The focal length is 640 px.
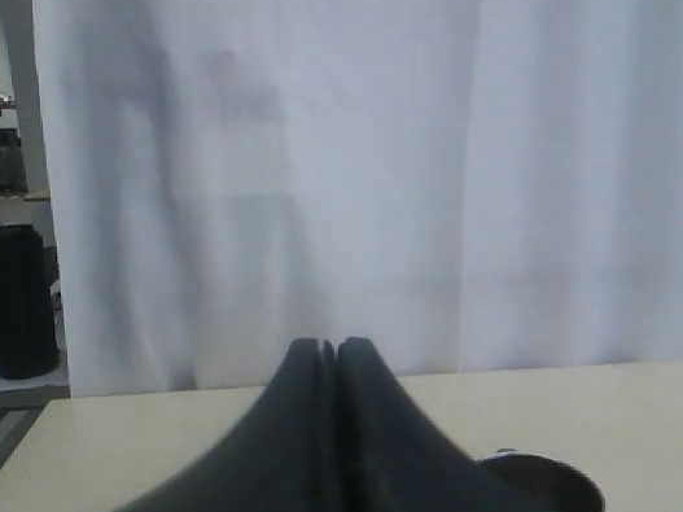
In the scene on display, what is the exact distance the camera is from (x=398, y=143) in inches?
25.11

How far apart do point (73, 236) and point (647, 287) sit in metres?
0.61

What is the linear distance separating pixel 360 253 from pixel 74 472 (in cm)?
33.5

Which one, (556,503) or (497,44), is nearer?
(556,503)

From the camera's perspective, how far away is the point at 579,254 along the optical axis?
2.262 feet

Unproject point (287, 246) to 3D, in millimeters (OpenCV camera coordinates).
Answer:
(-57, -10, 664)

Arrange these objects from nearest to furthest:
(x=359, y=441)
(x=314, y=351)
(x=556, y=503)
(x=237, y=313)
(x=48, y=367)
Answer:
(x=359, y=441) < (x=314, y=351) < (x=556, y=503) < (x=237, y=313) < (x=48, y=367)

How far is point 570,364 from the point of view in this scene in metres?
0.73

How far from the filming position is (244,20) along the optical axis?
59.3cm

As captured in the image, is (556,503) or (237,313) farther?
(237,313)

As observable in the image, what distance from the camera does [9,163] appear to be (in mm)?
5079

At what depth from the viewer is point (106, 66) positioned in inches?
23.52

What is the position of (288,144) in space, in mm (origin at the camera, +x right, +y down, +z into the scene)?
(-53, -111, 631)

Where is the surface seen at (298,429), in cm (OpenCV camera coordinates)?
(-0.5, 2.2, 8.2)

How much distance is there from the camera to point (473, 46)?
0.61 m

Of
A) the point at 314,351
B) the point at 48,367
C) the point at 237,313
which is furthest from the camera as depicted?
the point at 48,367

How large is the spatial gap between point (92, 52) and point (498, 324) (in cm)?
49.7

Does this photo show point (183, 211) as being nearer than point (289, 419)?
No

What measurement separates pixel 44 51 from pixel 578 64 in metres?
0.51

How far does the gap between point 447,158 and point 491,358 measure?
0.23 meters

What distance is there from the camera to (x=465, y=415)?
2.097 feet

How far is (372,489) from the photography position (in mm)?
68

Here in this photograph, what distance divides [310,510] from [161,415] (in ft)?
2.09
